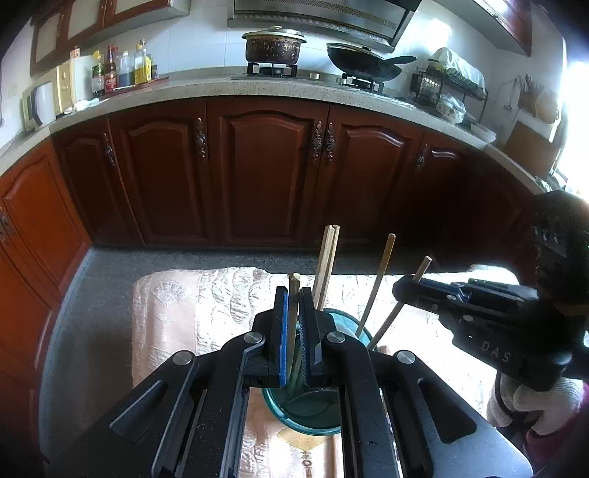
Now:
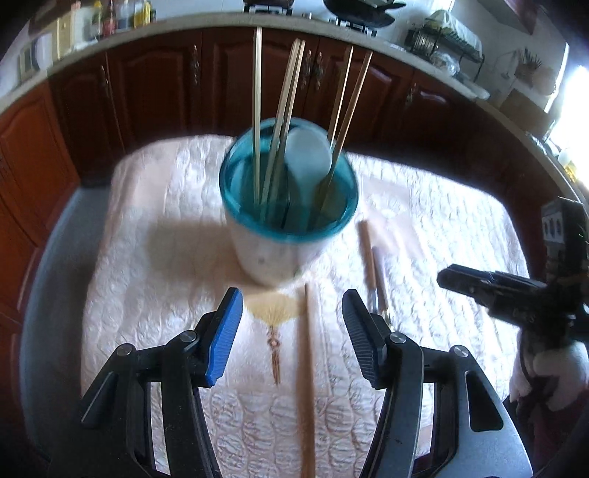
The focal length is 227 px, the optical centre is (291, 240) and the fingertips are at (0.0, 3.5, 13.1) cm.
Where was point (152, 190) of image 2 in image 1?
[181, 337]
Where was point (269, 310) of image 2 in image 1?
[302, 441]
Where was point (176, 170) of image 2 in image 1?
[202, 315]
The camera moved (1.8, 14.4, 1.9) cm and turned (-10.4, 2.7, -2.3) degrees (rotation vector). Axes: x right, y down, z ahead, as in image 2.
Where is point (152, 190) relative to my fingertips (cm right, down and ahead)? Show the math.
Match in image 1: (181, 337)
Lens distortion: too large to triangulate
Depth ~ 25.9 cm
Right of the camera ~ -18.6 cm
Down from the camera ~ -6.7 cm
From the fingertips = (right, down, depth) - fingertips = (-18.6, -6.7, 25.9) - (0.0, 3.5, 13.1) = (-18.6, -10.2, 12.8) cm
Is that point where the fingertips would close? no
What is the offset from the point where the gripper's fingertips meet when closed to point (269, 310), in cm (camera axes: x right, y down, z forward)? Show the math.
Match in image 1: (302, 441)
Lens distortion: too large to triangulate
Depth ~ 23.2 cm
Right of the camera ~ -2.3 cm
Down from the camera ~ 7.4 cm
From the fingertips = (right, down, depth) - fingertips = (-2.3, 7.4, 23.2) - (0.0, 3.5, 13.1) = (-2.3, 3.9, 10.1) cm
Is that point where the fingertips would close? no
